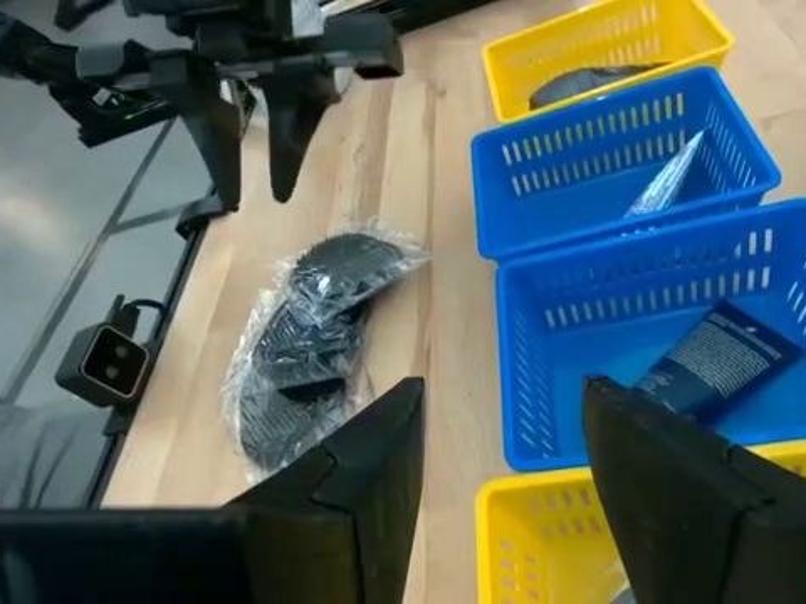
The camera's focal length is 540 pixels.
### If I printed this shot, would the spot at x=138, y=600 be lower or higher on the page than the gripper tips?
lower

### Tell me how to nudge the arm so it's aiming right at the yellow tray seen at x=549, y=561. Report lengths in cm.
3.3 right / 13.2 down

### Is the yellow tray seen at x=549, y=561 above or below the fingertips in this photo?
below

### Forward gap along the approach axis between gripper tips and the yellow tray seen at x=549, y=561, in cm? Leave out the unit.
8.5

